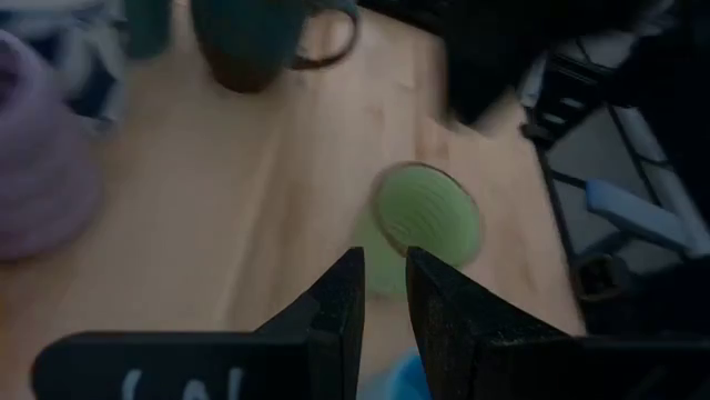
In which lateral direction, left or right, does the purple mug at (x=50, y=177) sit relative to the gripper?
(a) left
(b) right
a
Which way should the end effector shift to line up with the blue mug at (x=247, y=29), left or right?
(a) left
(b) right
a
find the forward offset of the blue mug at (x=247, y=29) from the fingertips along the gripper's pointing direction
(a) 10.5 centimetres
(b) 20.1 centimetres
b
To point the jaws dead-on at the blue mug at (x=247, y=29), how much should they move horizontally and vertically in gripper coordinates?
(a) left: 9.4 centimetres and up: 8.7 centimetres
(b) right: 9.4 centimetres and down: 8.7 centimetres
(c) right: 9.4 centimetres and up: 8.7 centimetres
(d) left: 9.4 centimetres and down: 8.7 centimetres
a
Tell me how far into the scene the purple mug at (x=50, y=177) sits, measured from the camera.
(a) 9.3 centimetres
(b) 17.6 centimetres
b
